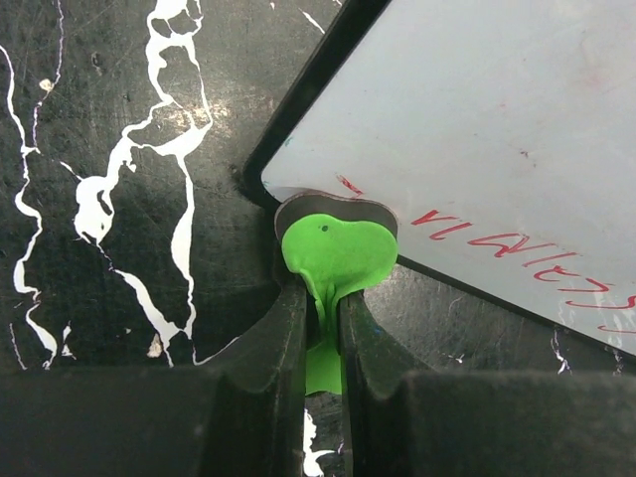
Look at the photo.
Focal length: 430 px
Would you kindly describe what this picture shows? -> A dark gripper holds a bright green object with a dark grey base beside the corner of a whiteboard with red marks, on a black surface with white veins.
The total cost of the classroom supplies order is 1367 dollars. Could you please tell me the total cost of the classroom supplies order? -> 1367 dollars
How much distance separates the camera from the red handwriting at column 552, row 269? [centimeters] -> 14.0 centimetres
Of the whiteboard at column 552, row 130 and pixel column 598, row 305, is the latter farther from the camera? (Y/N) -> Y
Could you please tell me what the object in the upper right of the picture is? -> It is a whiteboard with a black frame.
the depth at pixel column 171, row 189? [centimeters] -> 14.2 centimetres
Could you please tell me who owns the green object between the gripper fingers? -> I'm sorry, but I can't tell who owns it from the photo.
